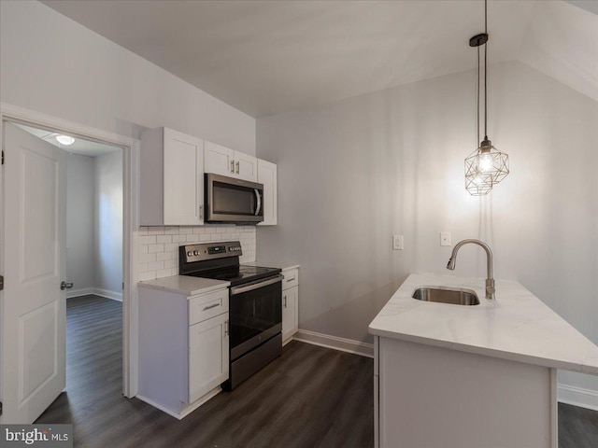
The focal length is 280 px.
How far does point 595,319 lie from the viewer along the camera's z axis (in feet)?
6.79

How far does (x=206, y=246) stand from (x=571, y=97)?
3217 millimetres

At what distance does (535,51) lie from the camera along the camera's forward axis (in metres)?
2.04

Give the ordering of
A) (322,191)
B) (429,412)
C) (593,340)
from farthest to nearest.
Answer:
(322,191), (593,340), (429,412)

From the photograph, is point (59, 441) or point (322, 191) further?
point (322, 191)

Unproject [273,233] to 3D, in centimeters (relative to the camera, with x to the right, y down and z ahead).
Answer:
(-31, 12, 343)

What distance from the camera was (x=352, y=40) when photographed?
206cm

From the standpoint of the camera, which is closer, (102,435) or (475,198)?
(102,435)

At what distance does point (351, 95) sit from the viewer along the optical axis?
2.94 meters

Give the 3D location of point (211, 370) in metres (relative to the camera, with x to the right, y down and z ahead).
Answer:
(-0.65, 1.09, 2.11)

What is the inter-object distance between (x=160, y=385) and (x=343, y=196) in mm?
2303

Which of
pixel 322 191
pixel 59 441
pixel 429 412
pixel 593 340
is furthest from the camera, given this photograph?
pixel 322 191

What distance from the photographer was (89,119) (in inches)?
77.1

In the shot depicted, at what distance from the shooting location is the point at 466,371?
3.76ft

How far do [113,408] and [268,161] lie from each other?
8.78 feet

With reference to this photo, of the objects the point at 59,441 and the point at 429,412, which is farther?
the point at 59,441

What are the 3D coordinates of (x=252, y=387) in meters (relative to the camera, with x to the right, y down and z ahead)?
(-0.38, 1.35, 2.33)

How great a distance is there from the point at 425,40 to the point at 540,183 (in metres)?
1.41

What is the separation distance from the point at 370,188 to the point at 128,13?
2313 mm

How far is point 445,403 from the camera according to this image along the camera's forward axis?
1182mm

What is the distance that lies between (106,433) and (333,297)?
6.91 feet

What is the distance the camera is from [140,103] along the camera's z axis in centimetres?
228

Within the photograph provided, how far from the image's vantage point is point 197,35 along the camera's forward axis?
2012 mm
